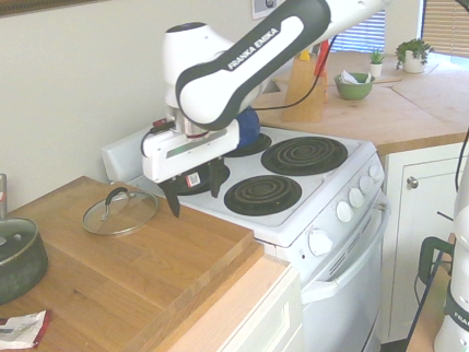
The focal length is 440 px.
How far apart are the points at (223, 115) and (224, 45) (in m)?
0.142
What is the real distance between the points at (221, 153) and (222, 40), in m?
0.234
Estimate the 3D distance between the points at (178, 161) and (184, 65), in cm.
17.6
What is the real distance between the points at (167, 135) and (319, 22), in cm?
33.9
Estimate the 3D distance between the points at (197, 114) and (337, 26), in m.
0.225
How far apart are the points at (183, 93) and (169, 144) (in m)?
0.155
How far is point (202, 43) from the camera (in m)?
0.696
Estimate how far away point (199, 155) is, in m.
0.807
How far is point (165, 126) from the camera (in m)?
0.748
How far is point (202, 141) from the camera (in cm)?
80.5
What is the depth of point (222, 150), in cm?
84.5
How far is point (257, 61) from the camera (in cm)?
58.1
